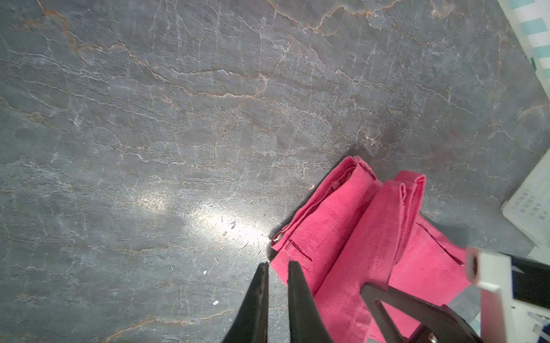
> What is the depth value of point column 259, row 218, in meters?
0.270 meters
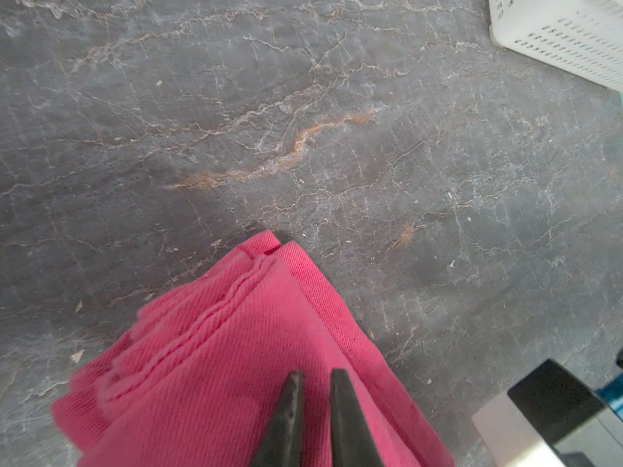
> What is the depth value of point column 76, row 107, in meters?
0.170 meters
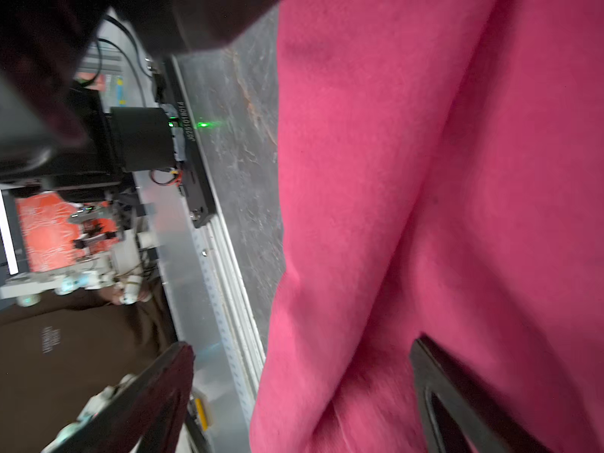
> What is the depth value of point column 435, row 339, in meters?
0.085 meters
